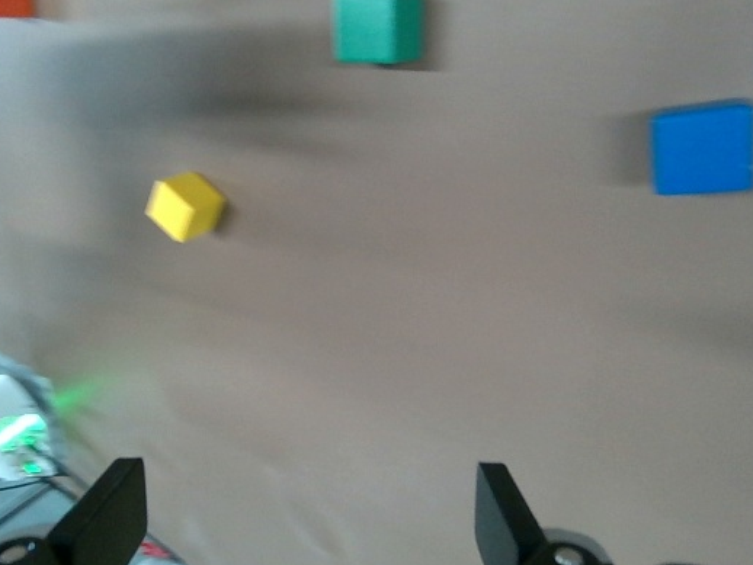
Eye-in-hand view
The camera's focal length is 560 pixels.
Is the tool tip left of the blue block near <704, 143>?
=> Yes.
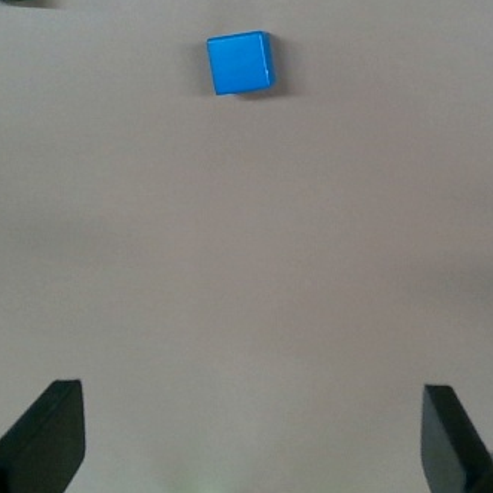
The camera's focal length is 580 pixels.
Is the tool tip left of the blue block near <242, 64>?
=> No.
